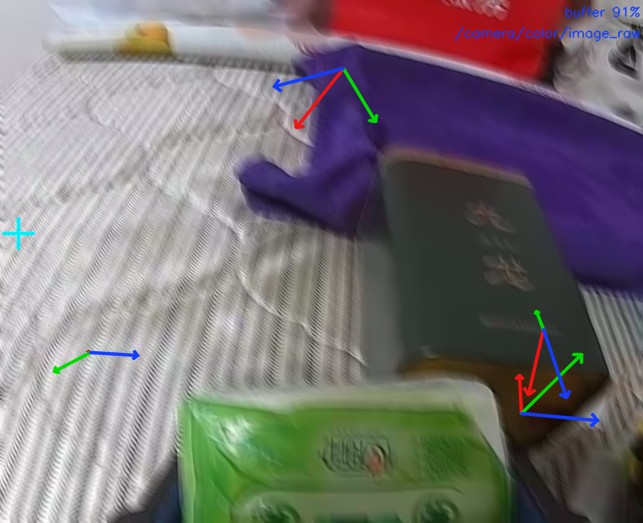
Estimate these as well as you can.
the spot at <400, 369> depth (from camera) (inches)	5.8
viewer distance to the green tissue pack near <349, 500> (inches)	3.5
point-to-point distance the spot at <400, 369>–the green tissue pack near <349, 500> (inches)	2.4
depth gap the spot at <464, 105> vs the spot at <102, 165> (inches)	4.4
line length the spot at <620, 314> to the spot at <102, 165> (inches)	13.3
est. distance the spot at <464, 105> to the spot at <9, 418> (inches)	15.5
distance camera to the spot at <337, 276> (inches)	9.7
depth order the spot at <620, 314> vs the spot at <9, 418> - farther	spot at <620, 314>
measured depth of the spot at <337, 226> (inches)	10.3
